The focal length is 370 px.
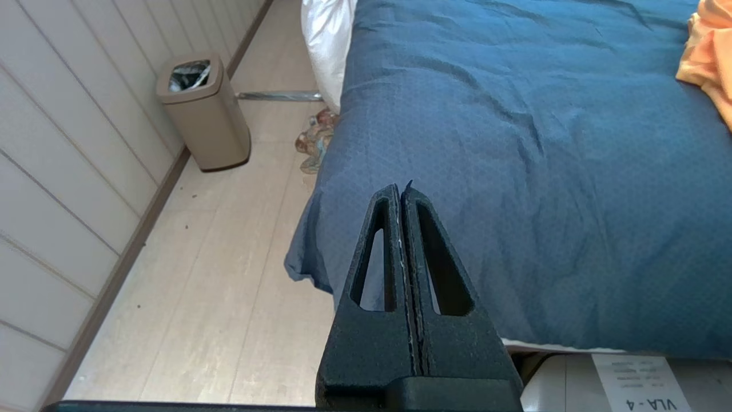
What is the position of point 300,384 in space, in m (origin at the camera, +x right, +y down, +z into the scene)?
(-0.159, 0.406, 0.861)

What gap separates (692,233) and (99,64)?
49.75 inches

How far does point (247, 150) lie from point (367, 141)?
0.996 meters

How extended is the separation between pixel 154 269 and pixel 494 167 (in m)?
1.055

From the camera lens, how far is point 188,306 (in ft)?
3.270

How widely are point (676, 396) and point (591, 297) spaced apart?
28.9cm

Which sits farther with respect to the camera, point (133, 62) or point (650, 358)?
point (133, 62)

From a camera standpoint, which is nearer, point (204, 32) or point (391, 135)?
point (391, 135)

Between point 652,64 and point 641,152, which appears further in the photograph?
point 652,64

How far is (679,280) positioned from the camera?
14.46 inches

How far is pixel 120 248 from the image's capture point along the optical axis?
42.43 inches

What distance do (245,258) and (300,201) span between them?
243 mm

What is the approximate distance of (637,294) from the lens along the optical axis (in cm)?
38.6

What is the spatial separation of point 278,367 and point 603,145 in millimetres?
818

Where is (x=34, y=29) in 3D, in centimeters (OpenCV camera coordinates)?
(-73.3, -39.9, 80.0)

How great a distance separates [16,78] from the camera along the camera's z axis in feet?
2.527

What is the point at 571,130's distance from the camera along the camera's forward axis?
372 mm

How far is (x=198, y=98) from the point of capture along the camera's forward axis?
1103mm

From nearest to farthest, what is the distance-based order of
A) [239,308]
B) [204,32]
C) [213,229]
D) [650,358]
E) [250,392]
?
1. [650,358]
2. [250,392]
3. [239,308]
4. [213,229]
5. [204,32]

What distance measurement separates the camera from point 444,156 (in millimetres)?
374

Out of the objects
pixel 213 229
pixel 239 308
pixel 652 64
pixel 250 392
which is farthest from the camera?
pixel 213 229

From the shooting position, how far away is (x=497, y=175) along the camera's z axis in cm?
36.2

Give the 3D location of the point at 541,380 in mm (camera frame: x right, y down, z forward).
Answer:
(259, 253, 549)
